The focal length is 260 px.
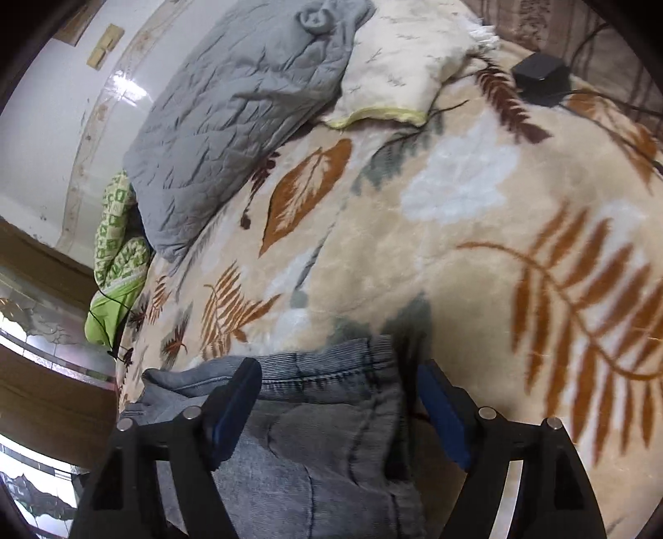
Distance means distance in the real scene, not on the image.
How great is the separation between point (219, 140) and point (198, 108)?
9.9 centimetres

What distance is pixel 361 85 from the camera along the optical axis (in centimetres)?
21.7

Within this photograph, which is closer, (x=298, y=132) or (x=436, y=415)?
(x=436, y=415)

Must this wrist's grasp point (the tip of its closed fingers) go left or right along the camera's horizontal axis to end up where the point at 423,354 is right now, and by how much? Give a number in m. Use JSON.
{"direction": "right", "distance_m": 0.049}

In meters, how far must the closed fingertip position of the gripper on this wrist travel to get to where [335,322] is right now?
0.044

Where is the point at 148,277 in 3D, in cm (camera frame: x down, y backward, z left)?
(-4.6, -61.6, 56.4)

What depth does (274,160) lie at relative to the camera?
1.172 feet

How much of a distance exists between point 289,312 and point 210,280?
0.236 m

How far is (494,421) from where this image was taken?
0.065 meters

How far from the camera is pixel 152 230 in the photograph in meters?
0.443

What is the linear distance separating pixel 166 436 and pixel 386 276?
0.498 ft

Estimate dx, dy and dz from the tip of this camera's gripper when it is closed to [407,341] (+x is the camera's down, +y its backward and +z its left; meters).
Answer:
(-0.008, -0.016, -0.041)

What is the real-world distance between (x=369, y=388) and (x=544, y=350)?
0.100 m

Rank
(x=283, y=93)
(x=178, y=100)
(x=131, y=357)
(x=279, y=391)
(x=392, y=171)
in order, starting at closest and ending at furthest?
1. (x=279, y=391)
2. (x=392, y=171)
3. (x=283, y=93)
4. (x=178, y=100)
5. (x=131, y=357)

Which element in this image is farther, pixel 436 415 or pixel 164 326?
pixel 164 326

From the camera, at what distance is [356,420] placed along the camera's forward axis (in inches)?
4.95

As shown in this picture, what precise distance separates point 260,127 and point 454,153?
0.924 ft

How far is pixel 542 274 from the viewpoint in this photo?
0.344 ft

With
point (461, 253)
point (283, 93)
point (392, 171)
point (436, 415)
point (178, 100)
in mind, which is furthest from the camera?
point (178, 100)

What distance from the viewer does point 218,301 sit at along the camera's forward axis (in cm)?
31.3

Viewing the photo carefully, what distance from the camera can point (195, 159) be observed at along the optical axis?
13.07 inches

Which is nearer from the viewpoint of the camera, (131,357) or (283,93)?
(283,93)

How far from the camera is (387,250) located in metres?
0.174

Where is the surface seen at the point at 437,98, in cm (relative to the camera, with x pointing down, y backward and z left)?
(-20.2, -19.3, -10.5)

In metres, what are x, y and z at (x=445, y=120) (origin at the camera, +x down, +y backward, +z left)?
(-0.160, -0.181, -0.101)

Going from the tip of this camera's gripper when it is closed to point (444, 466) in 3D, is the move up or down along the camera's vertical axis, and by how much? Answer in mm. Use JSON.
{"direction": "down", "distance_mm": 55}

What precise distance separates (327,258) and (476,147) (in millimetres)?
149
